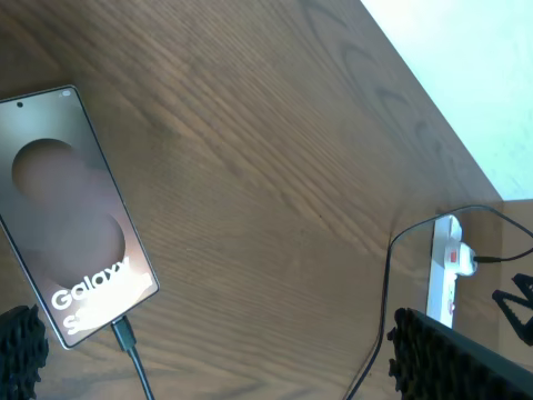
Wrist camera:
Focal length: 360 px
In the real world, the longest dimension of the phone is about 6.3 inches.
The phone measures 2.9 inches across.
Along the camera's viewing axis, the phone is 8.9 inches out.
